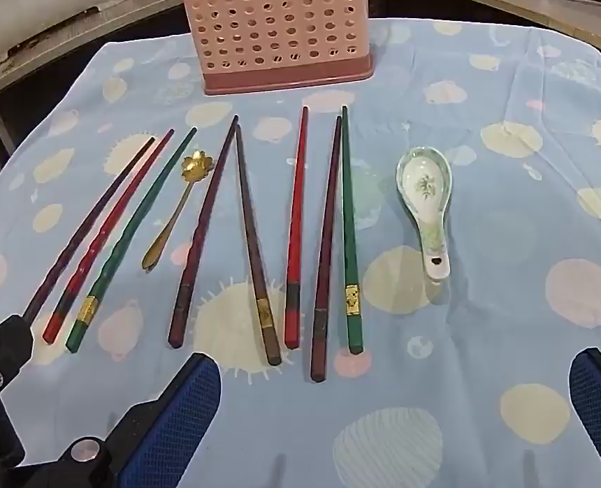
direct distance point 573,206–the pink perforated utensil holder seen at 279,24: 31.1 centimetres
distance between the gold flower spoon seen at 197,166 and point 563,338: 28.9 centimetres
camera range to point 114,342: 24.5 centimetres
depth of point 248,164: 34.3 centimetres
